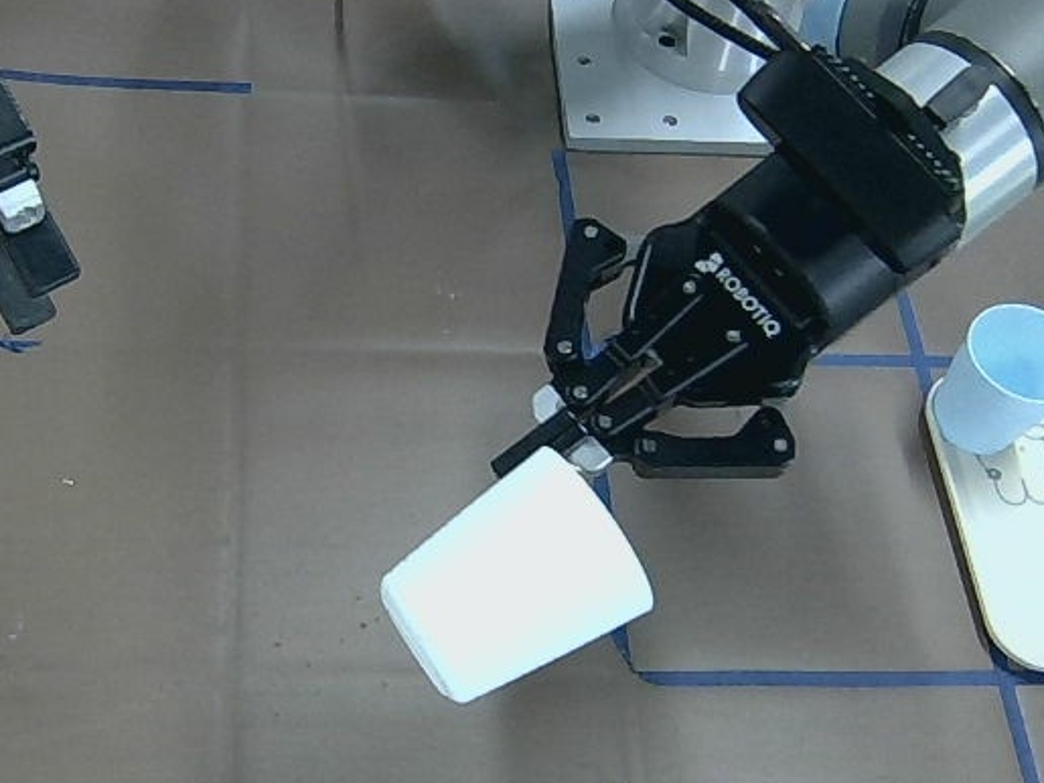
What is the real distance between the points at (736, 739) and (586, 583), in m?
0.37
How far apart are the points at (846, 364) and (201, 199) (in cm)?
47.5
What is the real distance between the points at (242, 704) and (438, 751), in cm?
12.0
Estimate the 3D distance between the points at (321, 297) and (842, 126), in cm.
55.6
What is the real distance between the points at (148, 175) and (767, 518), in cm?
50.2
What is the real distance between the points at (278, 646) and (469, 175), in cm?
40.2
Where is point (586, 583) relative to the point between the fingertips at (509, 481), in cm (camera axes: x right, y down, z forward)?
2.5, 3.7, -2.9
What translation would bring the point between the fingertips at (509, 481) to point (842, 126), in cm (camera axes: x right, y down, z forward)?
10.0, -11.9, -8.7
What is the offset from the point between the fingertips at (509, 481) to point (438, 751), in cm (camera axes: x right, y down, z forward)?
-0.9, 16.3, 28.1
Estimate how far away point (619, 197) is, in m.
1.05
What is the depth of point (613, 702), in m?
0.86
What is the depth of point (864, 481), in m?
0.94
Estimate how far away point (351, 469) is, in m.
0.93
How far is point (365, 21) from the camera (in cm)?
112.8
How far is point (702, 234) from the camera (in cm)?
54.8
